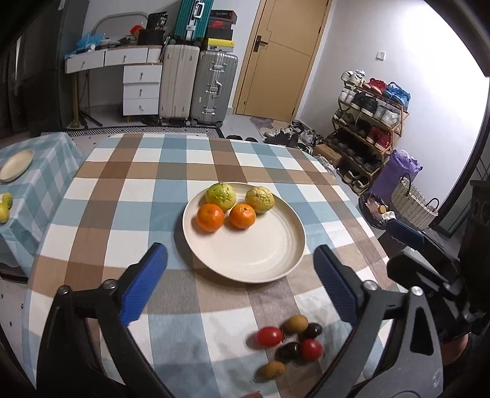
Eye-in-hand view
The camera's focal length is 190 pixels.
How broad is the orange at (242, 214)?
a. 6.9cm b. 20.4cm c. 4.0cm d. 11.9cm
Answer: c
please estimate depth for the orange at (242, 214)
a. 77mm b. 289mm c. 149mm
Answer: b
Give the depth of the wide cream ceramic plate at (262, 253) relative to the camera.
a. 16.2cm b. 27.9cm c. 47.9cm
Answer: b
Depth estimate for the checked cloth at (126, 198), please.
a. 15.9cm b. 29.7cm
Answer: b
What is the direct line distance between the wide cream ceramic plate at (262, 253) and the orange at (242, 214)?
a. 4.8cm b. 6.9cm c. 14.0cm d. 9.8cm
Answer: b
